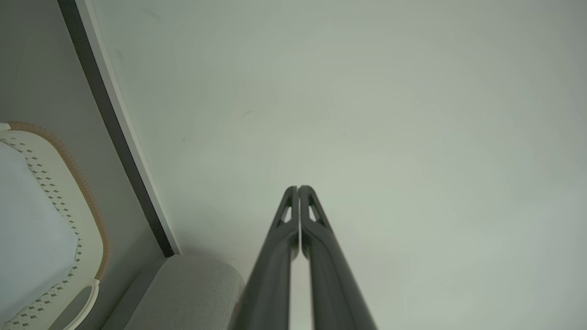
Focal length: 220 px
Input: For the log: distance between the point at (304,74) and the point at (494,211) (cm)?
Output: About 73.2 cm
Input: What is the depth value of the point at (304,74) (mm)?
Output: About 506 mm
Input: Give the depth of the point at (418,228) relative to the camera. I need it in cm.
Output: About 74.1 cm
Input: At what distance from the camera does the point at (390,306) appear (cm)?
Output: About 98.4 cm
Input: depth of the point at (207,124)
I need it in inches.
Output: About 22.5 in
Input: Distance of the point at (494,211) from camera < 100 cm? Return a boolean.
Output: True
